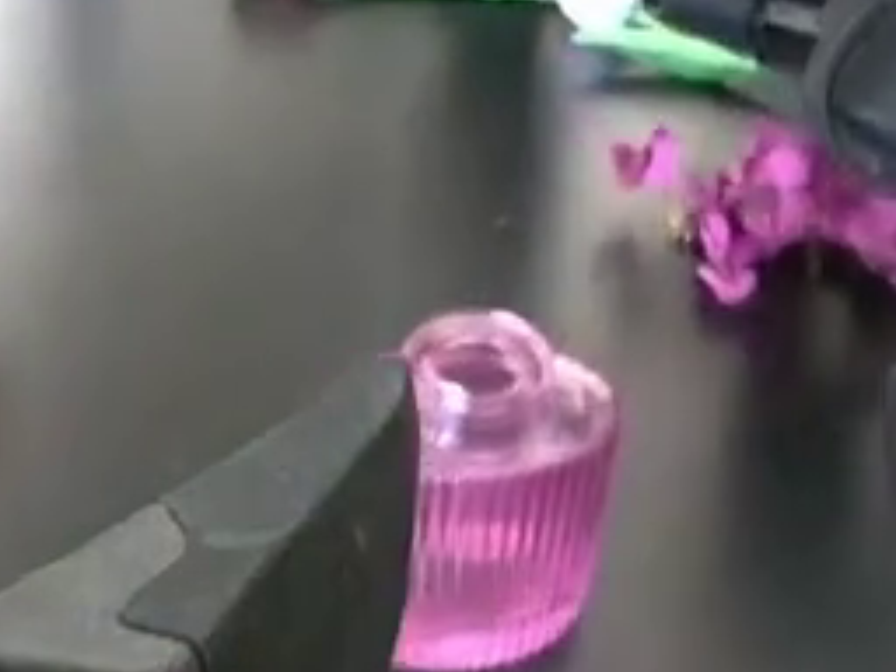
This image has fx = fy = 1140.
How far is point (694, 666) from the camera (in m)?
0.28
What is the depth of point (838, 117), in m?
0.36
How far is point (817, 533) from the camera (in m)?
0.33
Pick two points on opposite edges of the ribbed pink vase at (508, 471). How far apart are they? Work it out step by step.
Actual span ≈ 8.3 cm
Opposite edges: (504, 662), (512, 315)
Span in pixels = √((512 − 504)² + (662 − 315)²) = 347 px
